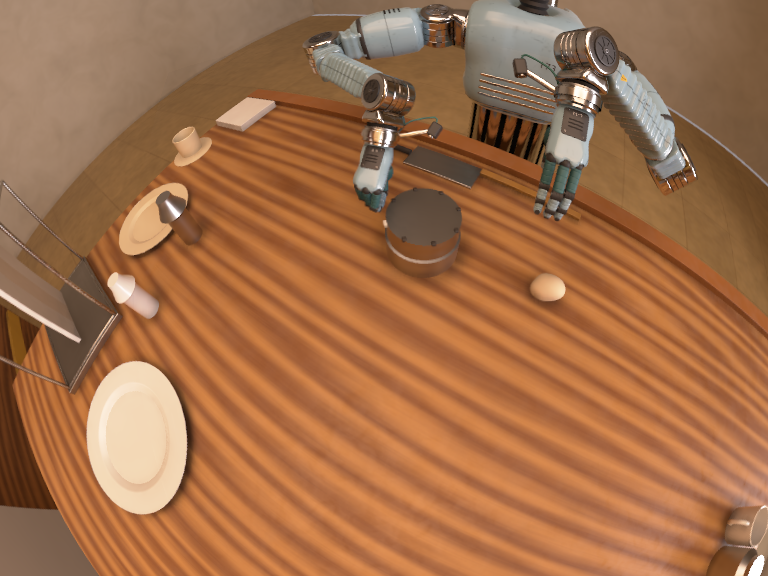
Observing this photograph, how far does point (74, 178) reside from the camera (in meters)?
2.414

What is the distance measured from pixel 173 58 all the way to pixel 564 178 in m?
4.823

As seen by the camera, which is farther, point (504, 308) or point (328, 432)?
point (504, 308)

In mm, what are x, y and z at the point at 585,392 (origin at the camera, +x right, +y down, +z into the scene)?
(353, 183, 461)

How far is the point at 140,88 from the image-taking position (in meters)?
2.632

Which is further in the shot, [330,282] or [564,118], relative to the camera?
[330,282]

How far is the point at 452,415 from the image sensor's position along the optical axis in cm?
46.9

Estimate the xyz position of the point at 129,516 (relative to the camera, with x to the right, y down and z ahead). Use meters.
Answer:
(-0.512, 0.459, 0.374)

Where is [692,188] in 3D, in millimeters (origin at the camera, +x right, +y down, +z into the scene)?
(2675, -863, 1741)

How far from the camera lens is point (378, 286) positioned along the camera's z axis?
0.585 metres

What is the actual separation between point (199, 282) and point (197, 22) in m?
4.625

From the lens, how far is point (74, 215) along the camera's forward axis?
207.0cm

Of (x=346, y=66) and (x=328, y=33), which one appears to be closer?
(x=346, y=66)

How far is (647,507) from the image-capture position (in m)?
0.338

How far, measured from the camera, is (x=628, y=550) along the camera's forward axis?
30.5 cm

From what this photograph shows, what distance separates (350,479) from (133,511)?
45.4 cm

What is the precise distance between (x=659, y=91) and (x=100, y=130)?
6985 mm

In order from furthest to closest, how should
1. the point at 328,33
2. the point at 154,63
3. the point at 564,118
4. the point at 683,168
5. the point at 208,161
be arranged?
the point at 154,63 > the point at 208,161 > the point at 328,33 > the point at 683,168 > the point at 564,118

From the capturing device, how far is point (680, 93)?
220.0 centimetres

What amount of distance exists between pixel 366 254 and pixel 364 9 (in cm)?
544.2

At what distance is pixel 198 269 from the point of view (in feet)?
2.080

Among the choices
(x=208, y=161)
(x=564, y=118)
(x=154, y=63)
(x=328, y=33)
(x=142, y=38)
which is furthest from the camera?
(x=154, y=63)

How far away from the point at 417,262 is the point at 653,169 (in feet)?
1.523
